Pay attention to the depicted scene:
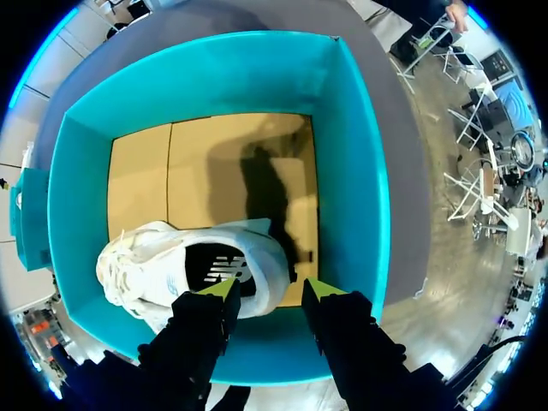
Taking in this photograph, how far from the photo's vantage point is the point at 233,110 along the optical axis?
0.731 ft

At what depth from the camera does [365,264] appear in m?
0.117

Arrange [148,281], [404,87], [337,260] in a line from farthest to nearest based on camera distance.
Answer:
[404,87] > [337,260] > [148,281]

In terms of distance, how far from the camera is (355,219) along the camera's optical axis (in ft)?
0.440

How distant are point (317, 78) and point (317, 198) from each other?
151mm

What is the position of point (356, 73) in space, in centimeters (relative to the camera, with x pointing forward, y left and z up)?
(10.0, -6.6, 10.6)

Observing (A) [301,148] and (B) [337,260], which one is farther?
(A) [301,148]

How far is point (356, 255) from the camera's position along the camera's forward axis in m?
0.131

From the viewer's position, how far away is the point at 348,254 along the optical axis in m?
0.149

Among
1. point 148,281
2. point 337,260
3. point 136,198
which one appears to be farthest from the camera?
point 136,198

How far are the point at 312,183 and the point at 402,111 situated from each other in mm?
258

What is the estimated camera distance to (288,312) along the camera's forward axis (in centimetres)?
21.5

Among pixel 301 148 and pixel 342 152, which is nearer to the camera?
pixel 342 152

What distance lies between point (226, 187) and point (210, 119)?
0.353ft

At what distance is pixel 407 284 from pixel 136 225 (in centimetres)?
47.2

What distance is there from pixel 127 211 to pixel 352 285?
32.3cm

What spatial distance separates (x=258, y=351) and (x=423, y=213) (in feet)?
1.096

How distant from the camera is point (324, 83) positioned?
6.22 inches

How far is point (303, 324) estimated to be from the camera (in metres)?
0.183

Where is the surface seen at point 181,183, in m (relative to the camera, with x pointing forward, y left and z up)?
(0.229, 0.127, 0.036)

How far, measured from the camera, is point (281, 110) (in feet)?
0.748

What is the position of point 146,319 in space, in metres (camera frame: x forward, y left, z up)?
(0.113, 0.116, -0.101)

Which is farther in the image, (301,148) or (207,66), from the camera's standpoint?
(301,148)
